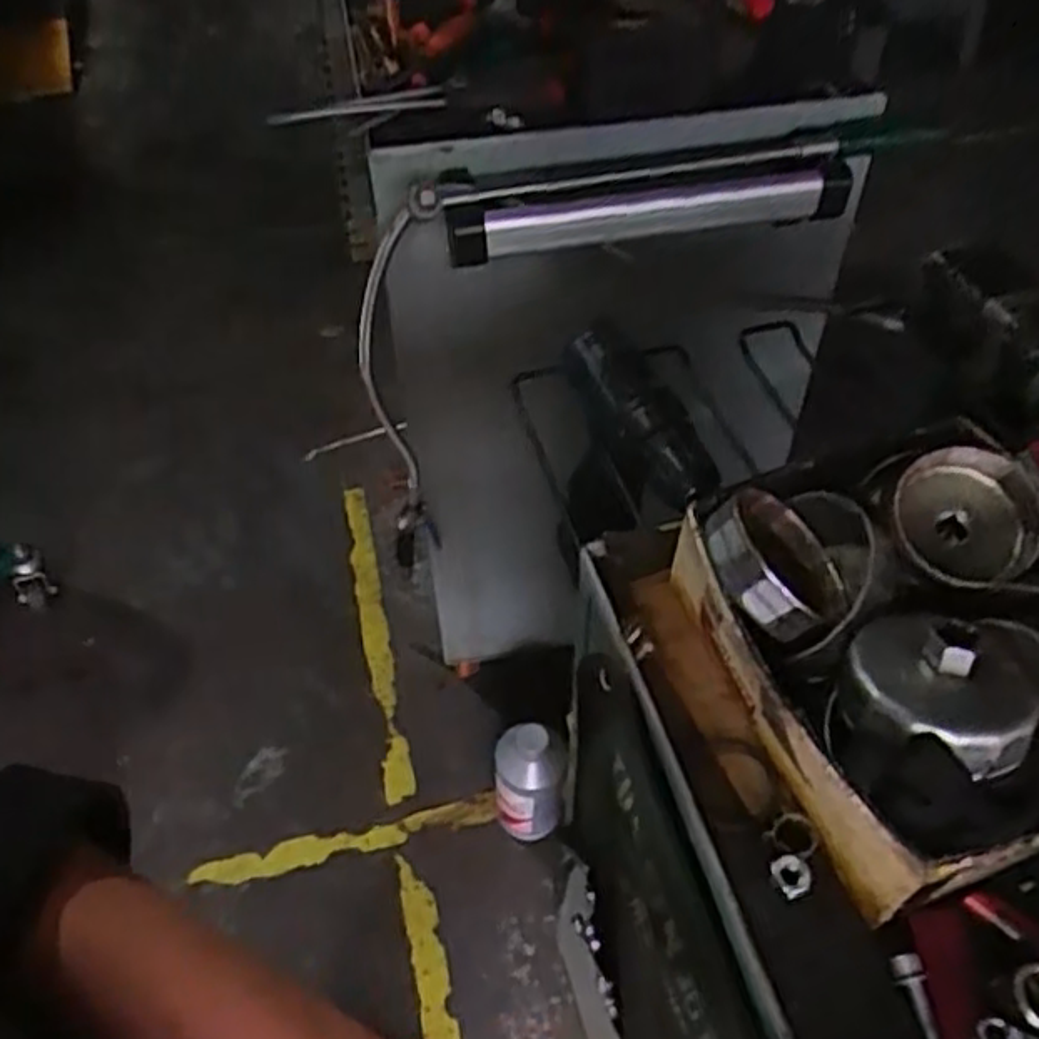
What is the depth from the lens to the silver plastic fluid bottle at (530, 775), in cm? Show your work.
Opposite edges: (529, 722), (529, 843)
Physical size across the view: about 16.7 cm
Apparent size = 843 - 722 = 121 px
Focal length: about 970 px
Depth = focal length * physical size / apparent size = 970 * 16.7 / 121 = 133.9 cm
